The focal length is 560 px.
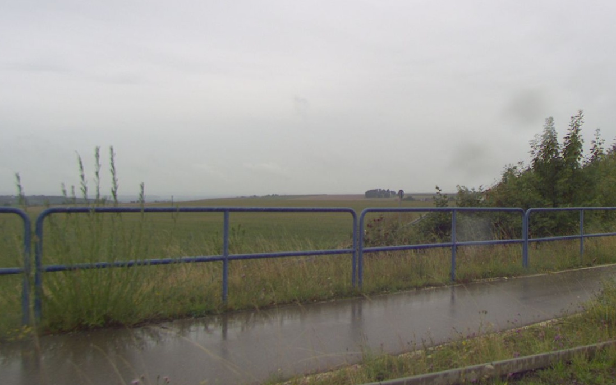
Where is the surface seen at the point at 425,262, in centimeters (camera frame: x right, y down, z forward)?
(206, 118, 950)

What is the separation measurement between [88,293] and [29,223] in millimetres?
1083

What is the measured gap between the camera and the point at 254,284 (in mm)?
7343

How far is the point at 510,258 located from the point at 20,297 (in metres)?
7.95

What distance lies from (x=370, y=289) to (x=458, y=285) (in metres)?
1.81

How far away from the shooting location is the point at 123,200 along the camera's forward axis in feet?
20.3

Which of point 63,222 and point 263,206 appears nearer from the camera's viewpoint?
point 63,222

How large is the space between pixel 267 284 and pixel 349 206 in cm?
154

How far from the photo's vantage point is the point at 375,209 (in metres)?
8.07

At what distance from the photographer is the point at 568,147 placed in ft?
50.3

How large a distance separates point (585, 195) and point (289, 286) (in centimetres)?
1211

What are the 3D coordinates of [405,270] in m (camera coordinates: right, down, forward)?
(1.63, 1.23, 9.08)

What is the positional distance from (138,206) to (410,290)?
4.20m

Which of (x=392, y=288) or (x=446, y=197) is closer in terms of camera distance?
(x=392, y=288)

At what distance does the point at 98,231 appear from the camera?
6.15 meters

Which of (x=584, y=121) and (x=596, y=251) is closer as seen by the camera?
(x=596, y=251)

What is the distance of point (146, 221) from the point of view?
255 inches

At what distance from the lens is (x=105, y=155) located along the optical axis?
610 centimetres

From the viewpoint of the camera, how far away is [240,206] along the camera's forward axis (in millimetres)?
6915

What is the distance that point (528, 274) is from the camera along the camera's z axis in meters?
9.77

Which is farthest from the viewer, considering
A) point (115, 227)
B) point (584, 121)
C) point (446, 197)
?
point (446, 197)

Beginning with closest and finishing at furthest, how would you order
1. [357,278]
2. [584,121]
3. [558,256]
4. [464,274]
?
[357,278]
[464,274]
[558,256]
[584,121]

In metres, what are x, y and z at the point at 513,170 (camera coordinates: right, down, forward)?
(7.38, -0.76, 19.41)
